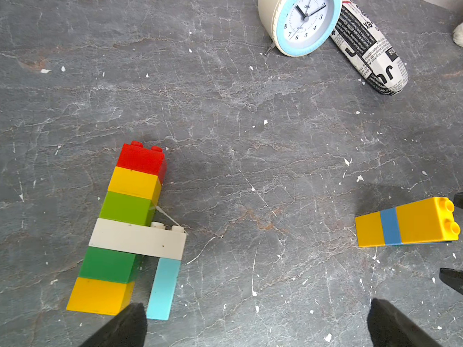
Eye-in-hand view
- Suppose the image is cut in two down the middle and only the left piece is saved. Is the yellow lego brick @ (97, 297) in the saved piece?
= yes
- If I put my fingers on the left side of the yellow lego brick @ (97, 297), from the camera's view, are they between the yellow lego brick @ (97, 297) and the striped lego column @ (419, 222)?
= no
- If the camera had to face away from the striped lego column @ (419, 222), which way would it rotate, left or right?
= left
